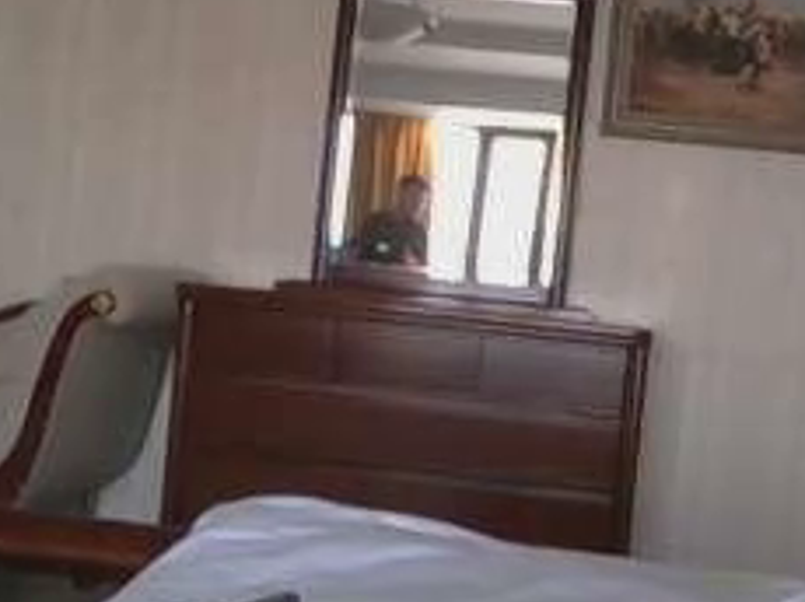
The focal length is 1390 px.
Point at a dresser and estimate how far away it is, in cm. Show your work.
Position in the image: (491, 418)
Edges: (173, 406), (639, 425)
Span in the image = √((639 - 173)² + (425 - 406)²) = 466 px
Real span ≈ 110.1 cm
Distance from the camera = focal length × real span / span in the image = 1390 × 110.1 / 466 = 328.4 cm
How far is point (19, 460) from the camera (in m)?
3.037
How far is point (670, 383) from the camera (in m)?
3.656
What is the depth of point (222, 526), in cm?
166.1
